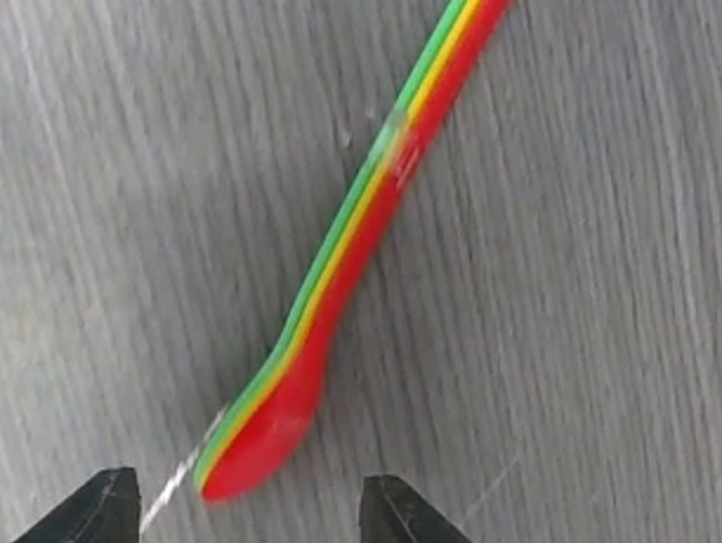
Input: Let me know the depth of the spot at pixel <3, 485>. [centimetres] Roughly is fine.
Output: I'd estimate 18 cm.
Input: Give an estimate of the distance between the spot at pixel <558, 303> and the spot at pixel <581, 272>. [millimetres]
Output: I get 8 mm.
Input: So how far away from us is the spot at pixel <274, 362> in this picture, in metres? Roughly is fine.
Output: That's 0.18 m.
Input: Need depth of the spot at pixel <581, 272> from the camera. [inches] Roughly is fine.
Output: That's 8 in.
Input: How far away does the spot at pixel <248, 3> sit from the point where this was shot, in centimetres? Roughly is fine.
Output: Around 18 cm.
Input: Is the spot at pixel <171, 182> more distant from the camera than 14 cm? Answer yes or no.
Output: yes
